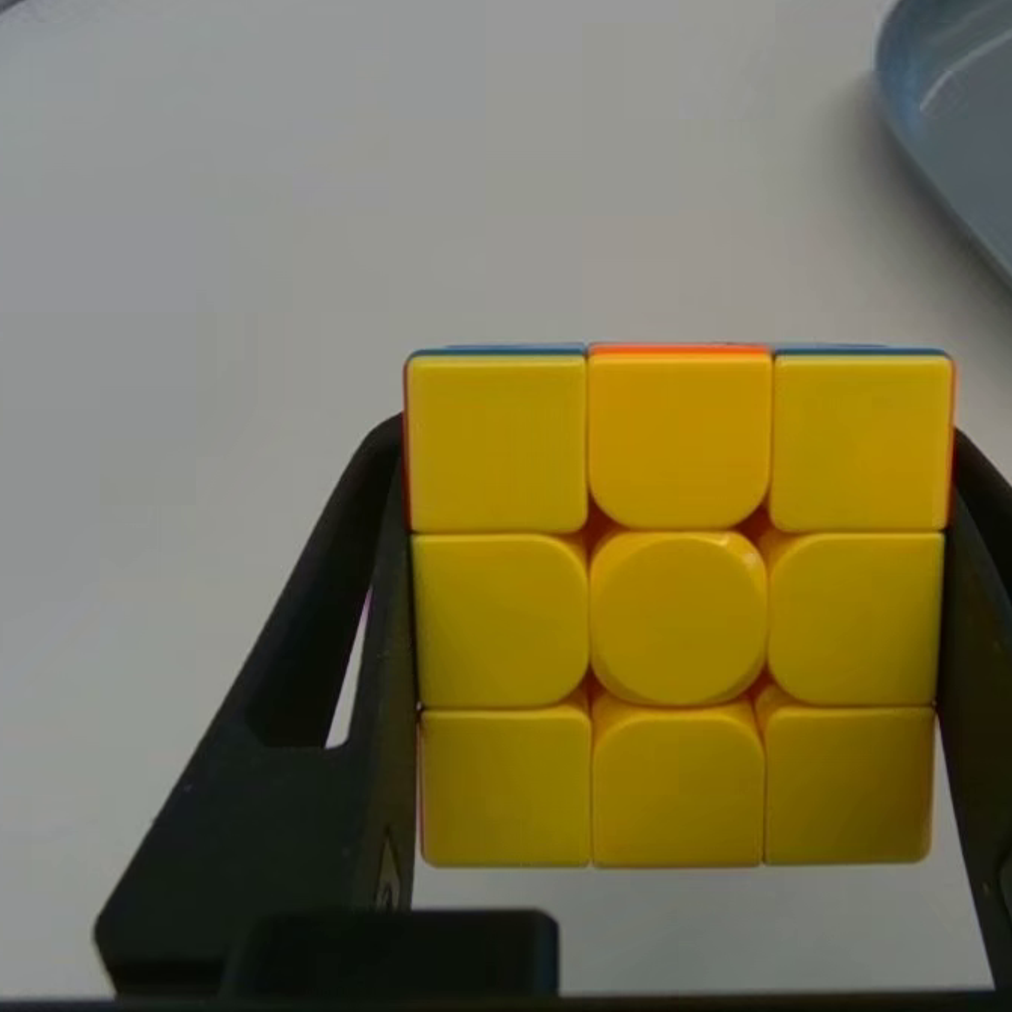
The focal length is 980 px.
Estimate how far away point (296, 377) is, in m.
0.27
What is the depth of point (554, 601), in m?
0.11
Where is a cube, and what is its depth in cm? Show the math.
Position in the image: (846, 783)
Edges: (844, 709), (844, 863)
Size in the image = 863 - 709 = 154 px
Physical size ≈ 1.9 cm
Distance from the camera = focal length × physical size / size in the image = 980 × 1.9 / 154 = 12.1 cm
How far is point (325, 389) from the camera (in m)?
0.27
